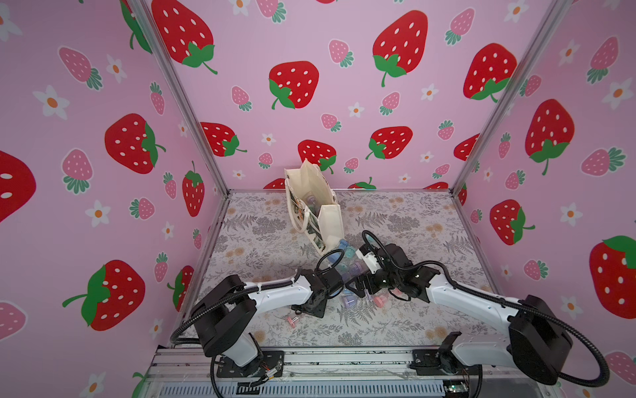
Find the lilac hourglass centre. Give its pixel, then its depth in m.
(349, 301), 0.847 m
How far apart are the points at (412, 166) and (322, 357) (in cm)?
90.6
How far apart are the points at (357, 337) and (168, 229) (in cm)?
74.3
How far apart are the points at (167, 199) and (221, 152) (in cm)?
34.5
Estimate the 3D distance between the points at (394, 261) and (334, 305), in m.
0.343
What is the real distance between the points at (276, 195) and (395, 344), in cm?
82.7
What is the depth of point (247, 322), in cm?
44.8
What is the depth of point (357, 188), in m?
1.275
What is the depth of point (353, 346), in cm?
79.4
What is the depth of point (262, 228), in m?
1.091
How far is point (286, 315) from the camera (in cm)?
85.0
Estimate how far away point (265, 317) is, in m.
0.849
